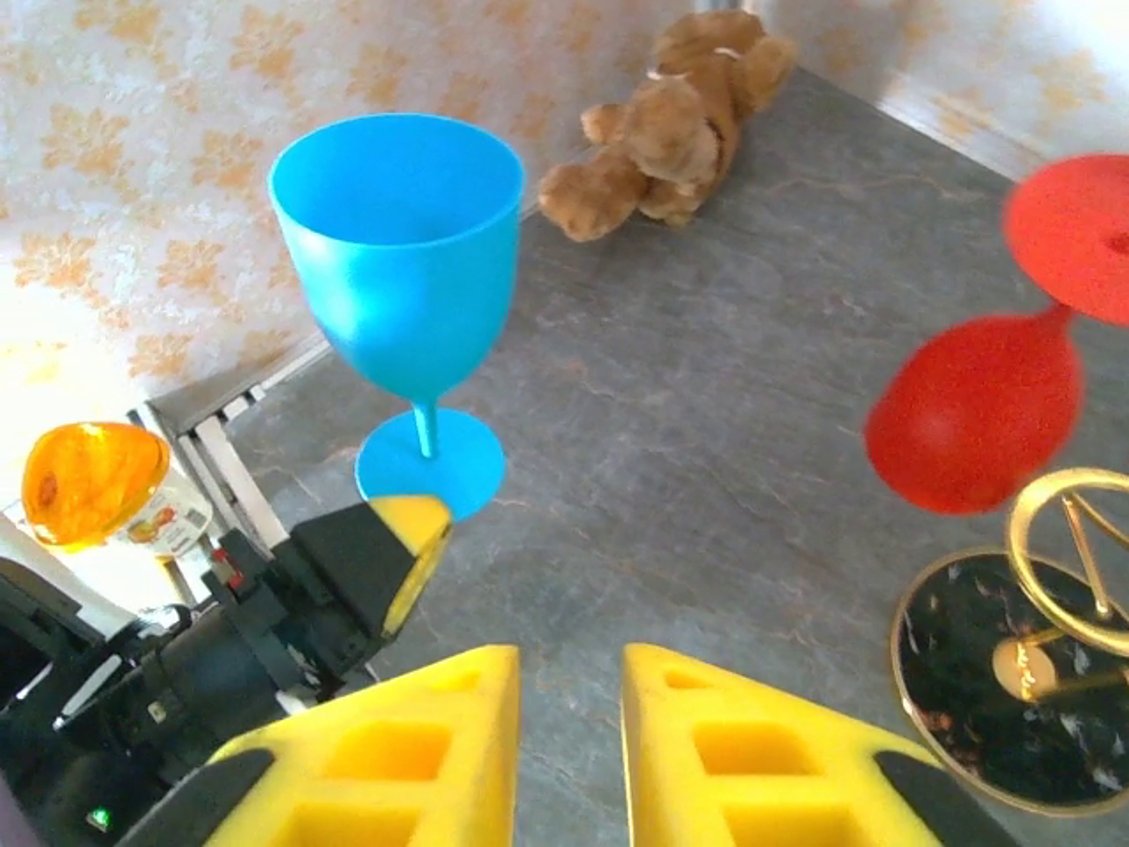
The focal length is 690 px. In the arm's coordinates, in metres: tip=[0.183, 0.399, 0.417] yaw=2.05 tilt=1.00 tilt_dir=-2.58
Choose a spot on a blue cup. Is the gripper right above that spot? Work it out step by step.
Blue cup: pixel (397, 207)
Where the gripper would land: (657, 793)
Gap right in the image ≈ -0.081 m
Gap up in the image ≈ 0.192 m
Image right, in the arm's axes = (cos(yaw), sin(yaw)) = (cos(2.05), sin(2.05)) = (-0.461, 0.887)
Image up, in the arm's axes = (-sin(yaw), cos(yaw)) = (-0.887, -0.461)
Move = gap right × image right + gap up × image up = -0.081 × (-0.461, 0.887) + 0.192 × (-0.887, -0.461) = (-0.133, -0.160) m
Target = tip + move = (0.183, 0.399) + (-0.133, -0.160) = (0.050, 0.239) m
Distance to move = √((-0.133)² + (-0.160)²) = 0.208 m
Lined up (within 0.02 m)? 0.208 ≥ 0.02, so no
